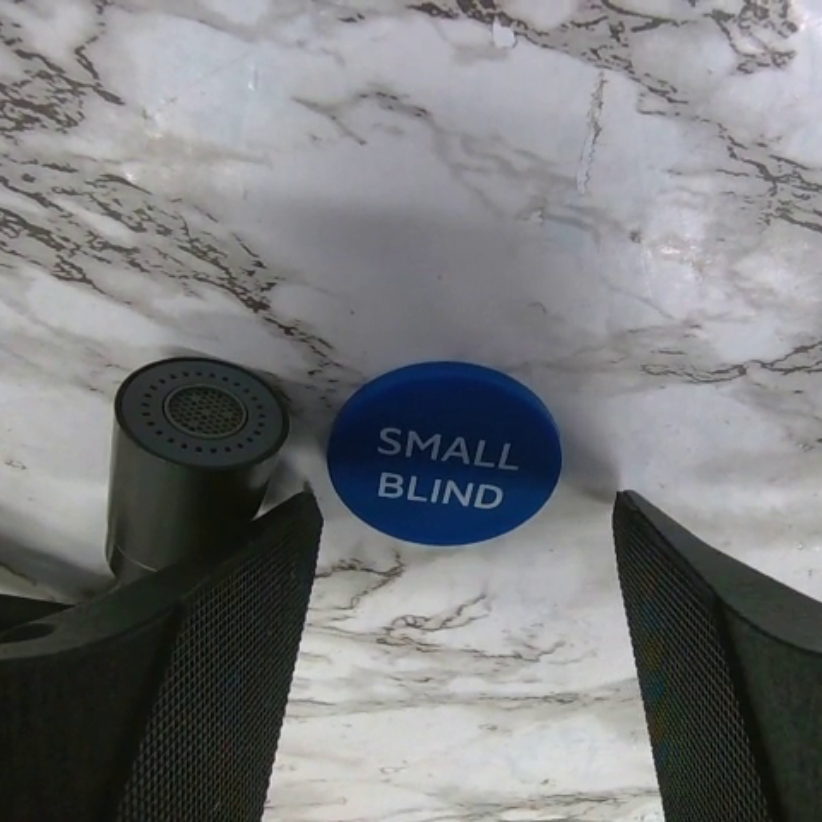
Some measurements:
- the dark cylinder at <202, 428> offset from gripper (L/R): left by 4.3 centimeters
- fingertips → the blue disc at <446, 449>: 1.9 centimeters
